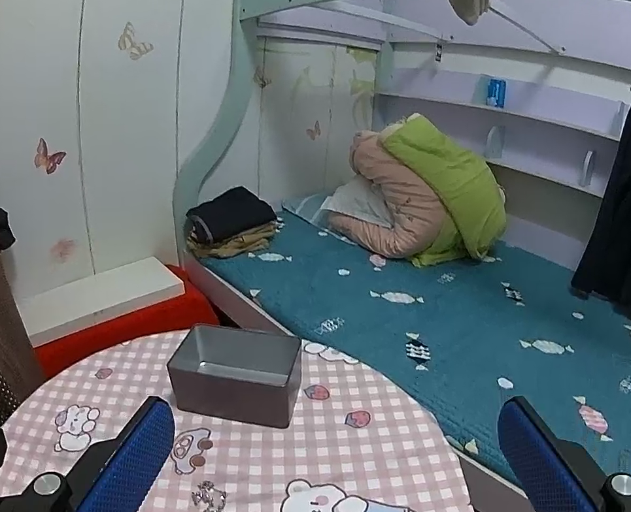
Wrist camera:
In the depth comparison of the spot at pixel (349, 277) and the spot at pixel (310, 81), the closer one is the spot at pixel (349, 277).
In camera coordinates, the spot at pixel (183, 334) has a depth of 0.59 m.
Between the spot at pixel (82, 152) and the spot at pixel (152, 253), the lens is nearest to the spot at pixel (82, 152).
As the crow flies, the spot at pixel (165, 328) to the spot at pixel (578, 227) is 1.70 m.
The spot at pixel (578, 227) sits 1.47 m from the camera.
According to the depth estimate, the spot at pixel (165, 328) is 1.33 m from the camera.
